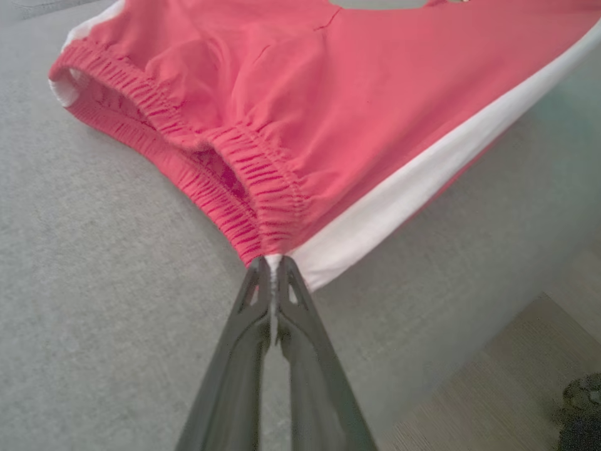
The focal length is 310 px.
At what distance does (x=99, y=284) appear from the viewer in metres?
0.13

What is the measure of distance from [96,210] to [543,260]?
287 mm

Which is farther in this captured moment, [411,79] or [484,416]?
[484,416]

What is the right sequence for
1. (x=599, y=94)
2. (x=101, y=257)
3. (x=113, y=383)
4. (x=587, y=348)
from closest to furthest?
(x=113, y=383) < (x=101, y=257) < (x=599, y=94) < (x=587, y=348)

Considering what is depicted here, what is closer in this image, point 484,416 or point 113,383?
point 113,383

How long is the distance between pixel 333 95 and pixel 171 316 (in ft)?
0.48

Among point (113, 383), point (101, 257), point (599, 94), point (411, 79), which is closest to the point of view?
point (113, 383)

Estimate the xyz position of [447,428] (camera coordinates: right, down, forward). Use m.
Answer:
(0.213, 0.293, 0.439)

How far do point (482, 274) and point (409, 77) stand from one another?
12.8 cm

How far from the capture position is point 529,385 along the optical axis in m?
0.49

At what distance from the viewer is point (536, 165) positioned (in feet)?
0.78

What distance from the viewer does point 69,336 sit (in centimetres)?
12.0

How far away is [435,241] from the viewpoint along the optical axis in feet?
0.61

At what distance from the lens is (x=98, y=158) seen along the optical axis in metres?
0.17

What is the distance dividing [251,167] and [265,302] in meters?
0.06

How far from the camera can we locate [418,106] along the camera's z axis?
17.4 cm

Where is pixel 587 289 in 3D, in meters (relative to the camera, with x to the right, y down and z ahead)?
(0.533, 0.119, 0.589)

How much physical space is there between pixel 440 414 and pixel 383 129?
463 millimetres

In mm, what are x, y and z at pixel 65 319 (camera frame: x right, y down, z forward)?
(-104, 42, 123)

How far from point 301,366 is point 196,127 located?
0.13 meters

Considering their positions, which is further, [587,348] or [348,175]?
[587,348]

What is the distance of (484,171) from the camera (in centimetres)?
21.8

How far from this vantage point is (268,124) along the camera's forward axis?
0.14 m
